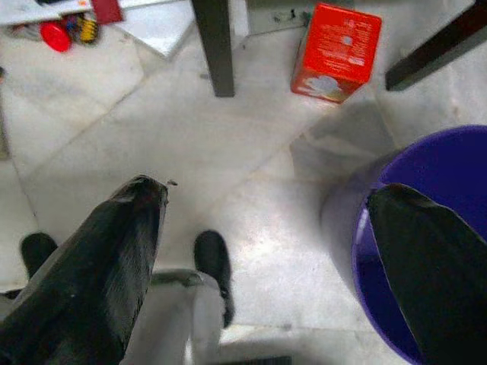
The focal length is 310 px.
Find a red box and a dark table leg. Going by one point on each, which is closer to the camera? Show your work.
Red box: pixel (338, 43), depth ≈ 51.5 cm
Dark table leg: pixel (466, 32), depth ≈ 42.4 cm
Compare the depths: 42.4 < 51.5
Closer to the camera: dark table leg
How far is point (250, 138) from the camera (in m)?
0.637
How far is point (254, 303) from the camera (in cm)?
64.4
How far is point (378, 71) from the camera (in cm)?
64.2
